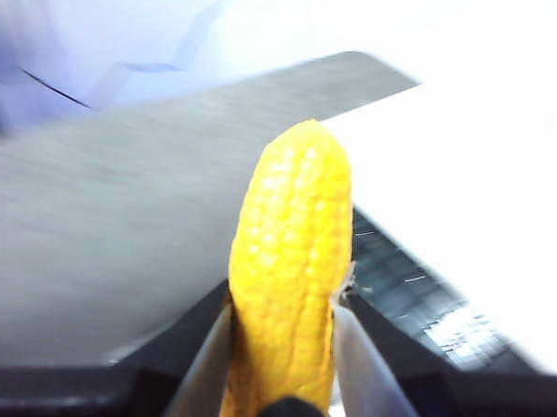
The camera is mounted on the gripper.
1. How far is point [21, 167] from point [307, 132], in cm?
about 58.9 cm
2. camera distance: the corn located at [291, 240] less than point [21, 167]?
yes
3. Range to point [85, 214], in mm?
about 523 mm
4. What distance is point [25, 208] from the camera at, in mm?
about 525 mm
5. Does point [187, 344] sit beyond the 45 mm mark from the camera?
yes
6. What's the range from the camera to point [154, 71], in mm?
about 1064 mm
